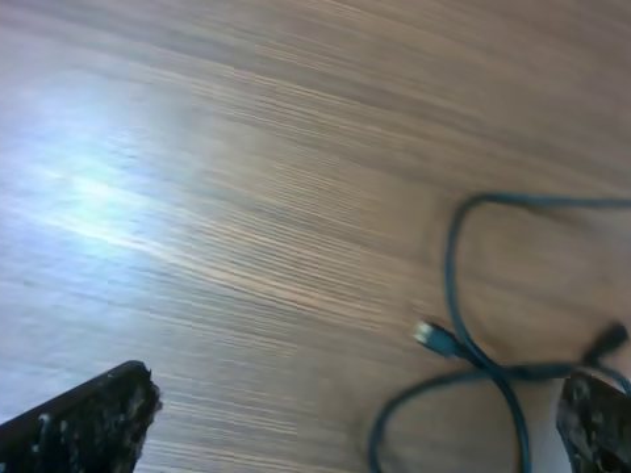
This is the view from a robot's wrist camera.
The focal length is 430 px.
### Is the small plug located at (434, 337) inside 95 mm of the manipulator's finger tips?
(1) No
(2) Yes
(1) No

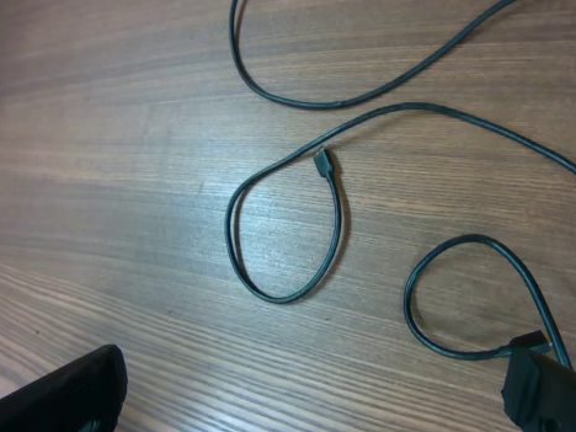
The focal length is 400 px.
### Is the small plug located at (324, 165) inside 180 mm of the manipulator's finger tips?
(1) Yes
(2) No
(2) No

